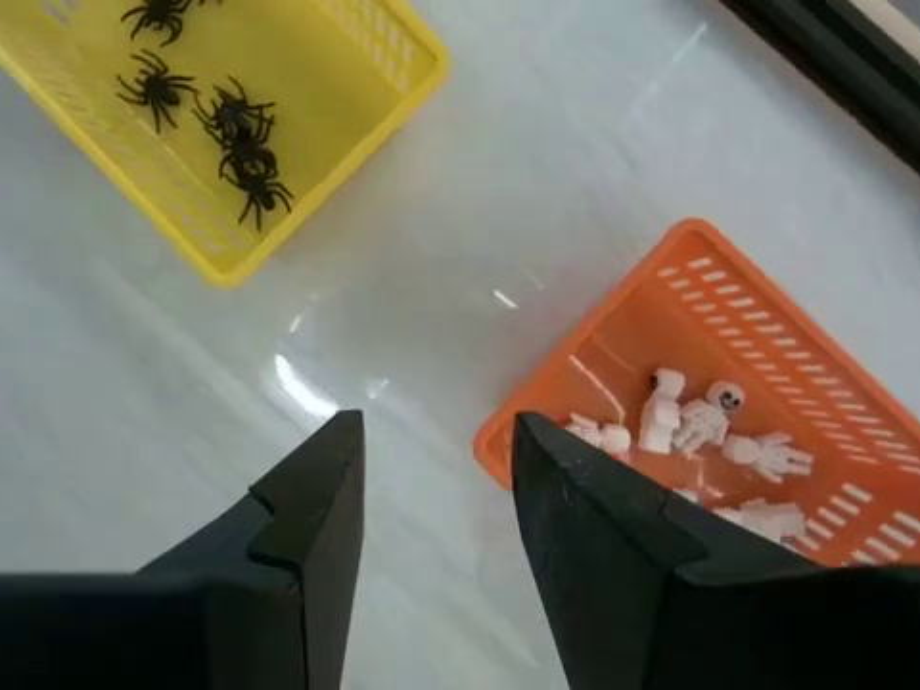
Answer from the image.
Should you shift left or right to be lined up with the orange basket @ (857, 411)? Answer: Right, I think.
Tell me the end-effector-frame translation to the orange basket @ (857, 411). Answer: The gripper should go 16.0 cm right, 4.7 cm down and 10.7 cm forward.
